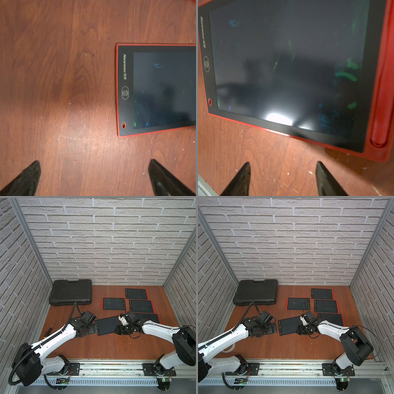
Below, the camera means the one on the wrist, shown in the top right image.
Q: What's the hand-relative offset to the stylus at (388,81)? Reply in plain English.
A: The stylus at (388,81) is 6.6 cm right, 6.6 cm up and 1.1 cm forward.
